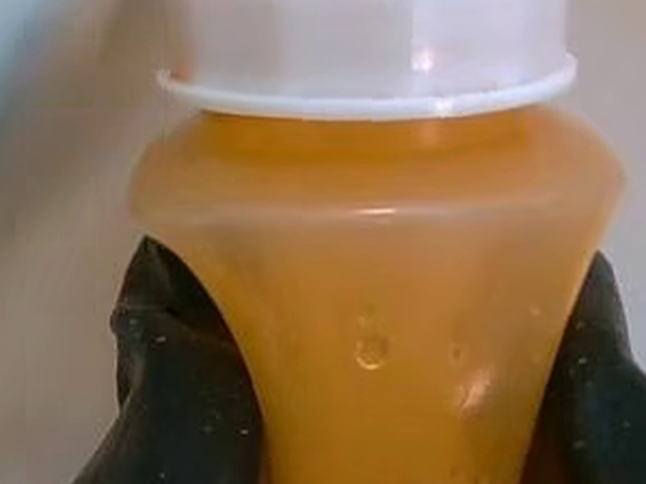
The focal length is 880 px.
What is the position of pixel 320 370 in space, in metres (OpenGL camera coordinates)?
(0.000, -0.010, -0.065)

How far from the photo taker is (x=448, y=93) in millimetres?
67

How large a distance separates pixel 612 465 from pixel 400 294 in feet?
0.061

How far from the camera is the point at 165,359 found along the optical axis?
0.221 ft

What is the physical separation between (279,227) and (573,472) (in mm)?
27

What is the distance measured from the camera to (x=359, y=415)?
66 millimetres

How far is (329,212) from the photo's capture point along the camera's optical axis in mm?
63

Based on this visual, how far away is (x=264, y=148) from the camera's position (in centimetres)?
6.8

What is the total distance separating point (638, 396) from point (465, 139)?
0.023 m

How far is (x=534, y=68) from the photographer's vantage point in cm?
7.3

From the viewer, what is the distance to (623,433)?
62 mm

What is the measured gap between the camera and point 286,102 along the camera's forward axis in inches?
2.58

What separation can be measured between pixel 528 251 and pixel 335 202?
0.016m

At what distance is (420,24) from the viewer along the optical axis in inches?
2.61

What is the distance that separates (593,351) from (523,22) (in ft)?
0.087

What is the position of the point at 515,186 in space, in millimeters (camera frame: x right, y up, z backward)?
(15, 4, -68)

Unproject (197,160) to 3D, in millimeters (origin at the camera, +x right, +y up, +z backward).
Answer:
(-10, 6, -70)
